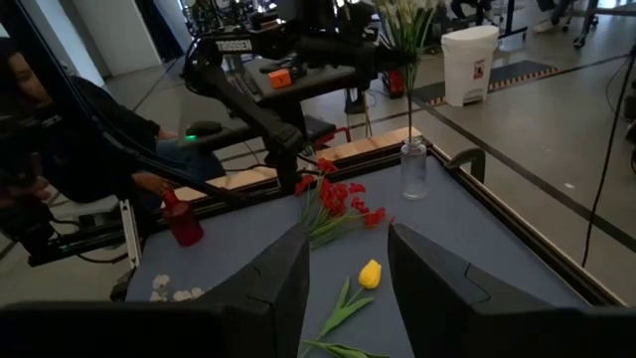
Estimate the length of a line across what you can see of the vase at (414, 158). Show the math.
Physical span ≈ 13.7 cm
Edges: (414, 137), (414, 199)
Apparent span = 199 - 137 = 62 px
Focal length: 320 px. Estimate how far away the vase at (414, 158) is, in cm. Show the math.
Depth = focal length * physical span / apparent span = 320 * 13.7 / 62 = 70.7 cm
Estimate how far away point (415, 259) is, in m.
0.080
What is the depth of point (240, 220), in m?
0.758
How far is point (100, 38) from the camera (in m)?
4.959
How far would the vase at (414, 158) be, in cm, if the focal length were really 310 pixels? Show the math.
Depth = focal length * physical span / apparent span = 310 * 13.7 / 62 = 68.5 cm
